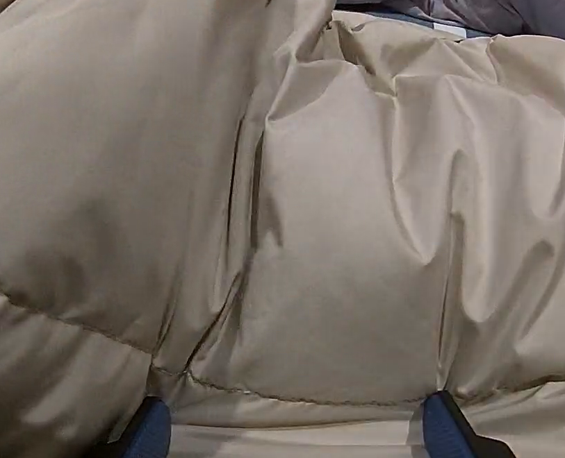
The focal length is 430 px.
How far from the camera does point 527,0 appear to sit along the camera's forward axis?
262mm

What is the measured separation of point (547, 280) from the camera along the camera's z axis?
0.10 m

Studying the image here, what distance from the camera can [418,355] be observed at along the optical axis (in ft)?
0.33

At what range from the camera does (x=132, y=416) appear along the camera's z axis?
0.09m

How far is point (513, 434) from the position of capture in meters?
0.10

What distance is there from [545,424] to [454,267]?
0.05 m

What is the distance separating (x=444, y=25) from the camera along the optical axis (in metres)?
0.31

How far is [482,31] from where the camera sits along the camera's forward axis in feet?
1.01

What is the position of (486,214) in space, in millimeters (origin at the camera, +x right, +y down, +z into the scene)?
(52, -5, 102)

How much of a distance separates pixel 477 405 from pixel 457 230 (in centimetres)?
5.0

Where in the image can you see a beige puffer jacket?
(299, 232)

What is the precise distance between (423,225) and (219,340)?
57 millimetres

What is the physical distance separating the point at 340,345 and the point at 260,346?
0.063 feet

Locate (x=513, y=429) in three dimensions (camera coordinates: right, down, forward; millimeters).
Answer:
(64, 53, 96)

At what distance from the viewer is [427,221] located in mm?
99
